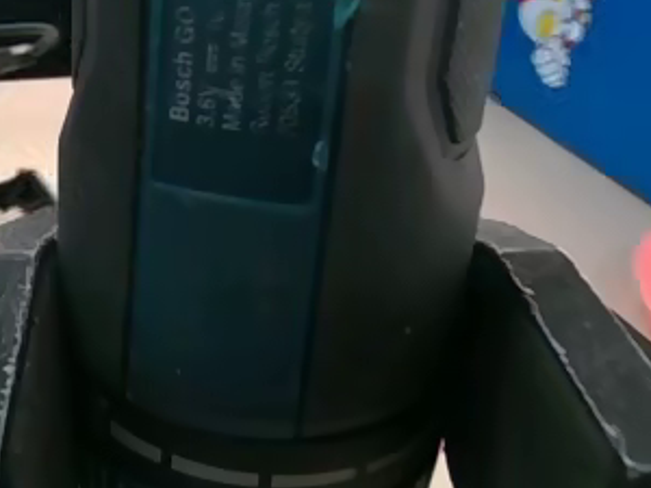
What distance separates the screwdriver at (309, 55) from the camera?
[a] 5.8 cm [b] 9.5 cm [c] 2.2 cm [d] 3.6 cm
a
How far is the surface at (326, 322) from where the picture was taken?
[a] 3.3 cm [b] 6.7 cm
b
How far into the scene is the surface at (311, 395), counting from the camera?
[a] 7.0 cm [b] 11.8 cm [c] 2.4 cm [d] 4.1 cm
a
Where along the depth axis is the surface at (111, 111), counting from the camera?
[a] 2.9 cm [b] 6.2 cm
b
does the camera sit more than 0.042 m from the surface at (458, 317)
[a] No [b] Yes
b
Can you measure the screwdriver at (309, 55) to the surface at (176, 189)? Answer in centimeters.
1.4 cm.
